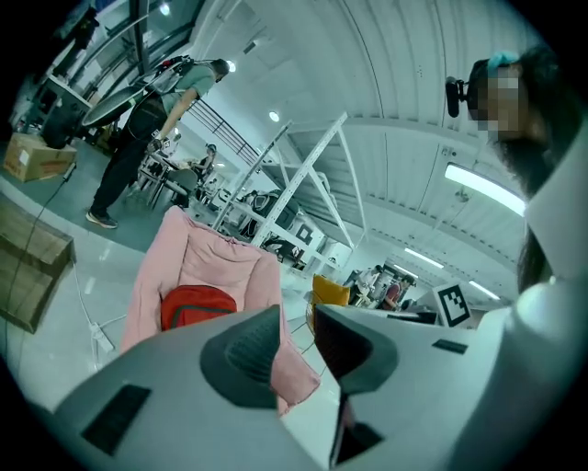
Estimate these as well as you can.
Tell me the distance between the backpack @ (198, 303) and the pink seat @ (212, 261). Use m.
Around 0.20 m

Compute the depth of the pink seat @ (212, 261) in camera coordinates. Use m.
Around 0.54 m

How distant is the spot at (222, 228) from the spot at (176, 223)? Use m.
Around 2.81 m

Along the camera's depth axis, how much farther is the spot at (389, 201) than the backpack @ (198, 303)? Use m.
Around 2.24 m

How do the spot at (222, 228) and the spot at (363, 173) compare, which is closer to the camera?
The spot at (363, 173)

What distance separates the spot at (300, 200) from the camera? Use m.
Around 1.50 m

